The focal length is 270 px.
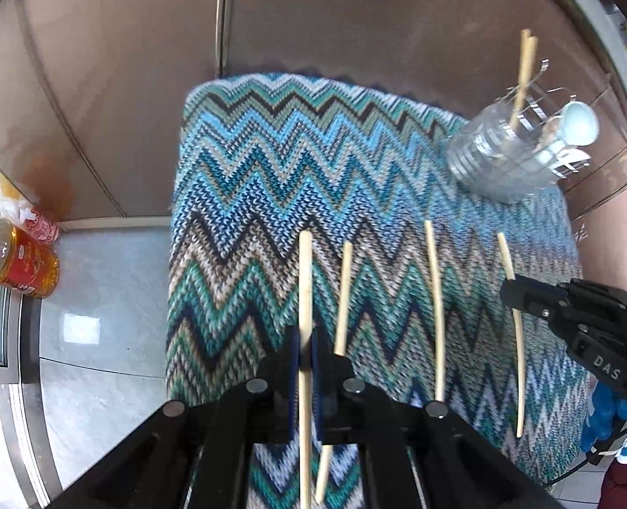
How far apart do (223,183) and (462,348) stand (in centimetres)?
23.5

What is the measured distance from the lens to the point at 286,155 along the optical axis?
212 mm

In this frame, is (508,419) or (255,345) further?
(508,419)

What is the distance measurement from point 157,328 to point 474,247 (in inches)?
25.85

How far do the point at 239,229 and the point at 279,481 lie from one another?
17.6 cm

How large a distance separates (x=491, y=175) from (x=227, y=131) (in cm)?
26.0

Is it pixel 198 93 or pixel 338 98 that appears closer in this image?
pixel 198 93

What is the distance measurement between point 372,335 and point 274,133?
18.5 cm

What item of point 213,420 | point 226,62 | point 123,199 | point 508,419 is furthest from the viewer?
point 123,199

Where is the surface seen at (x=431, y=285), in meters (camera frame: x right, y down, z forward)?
(0.098, 0.026, 0.207)

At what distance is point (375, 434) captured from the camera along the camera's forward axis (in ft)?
0.182

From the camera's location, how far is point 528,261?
0.257 m

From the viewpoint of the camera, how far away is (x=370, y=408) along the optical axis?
0.066 metres

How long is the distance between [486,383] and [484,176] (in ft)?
0.676

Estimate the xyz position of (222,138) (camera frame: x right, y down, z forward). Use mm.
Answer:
(-74, -97, 198)

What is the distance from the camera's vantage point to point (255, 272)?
0.173 meters

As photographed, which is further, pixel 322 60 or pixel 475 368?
pixel 322 60

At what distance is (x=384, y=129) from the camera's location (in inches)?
10.15

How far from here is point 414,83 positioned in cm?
27.9

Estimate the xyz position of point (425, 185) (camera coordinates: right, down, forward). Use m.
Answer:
(0.110, -0.068, 0.243)

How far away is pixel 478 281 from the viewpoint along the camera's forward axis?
0.732ft

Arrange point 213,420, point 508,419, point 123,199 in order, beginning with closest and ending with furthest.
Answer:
point 213,420
point 508,419
point 123,199

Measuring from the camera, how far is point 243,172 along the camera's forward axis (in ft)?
0.626
